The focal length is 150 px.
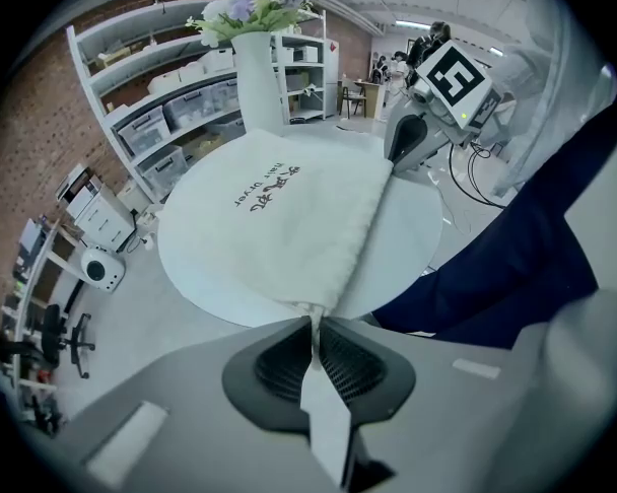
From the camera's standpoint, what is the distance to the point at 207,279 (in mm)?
143

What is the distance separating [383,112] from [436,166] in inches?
73.51

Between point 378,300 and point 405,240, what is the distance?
0.07 meters

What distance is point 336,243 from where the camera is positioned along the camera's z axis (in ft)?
0.47

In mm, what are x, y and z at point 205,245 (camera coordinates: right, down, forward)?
(-117, 0, 156)

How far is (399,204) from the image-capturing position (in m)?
0.17

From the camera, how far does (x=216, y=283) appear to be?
0.14 metres

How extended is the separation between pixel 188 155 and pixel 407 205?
2.43 metres

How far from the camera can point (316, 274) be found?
13.2 centimetres

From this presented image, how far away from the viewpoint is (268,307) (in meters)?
0.13

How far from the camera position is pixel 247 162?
229 mm

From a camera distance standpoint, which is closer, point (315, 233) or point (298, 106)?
point (315, 233)

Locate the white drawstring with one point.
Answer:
(316, 312)

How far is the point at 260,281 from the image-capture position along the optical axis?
0.451 feet

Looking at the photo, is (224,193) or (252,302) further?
(224,193)

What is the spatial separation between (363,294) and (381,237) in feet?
0.20

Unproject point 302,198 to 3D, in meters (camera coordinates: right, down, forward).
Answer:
(-0.007, -0.056, 0.174)

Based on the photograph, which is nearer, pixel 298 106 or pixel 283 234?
pixel 283 234
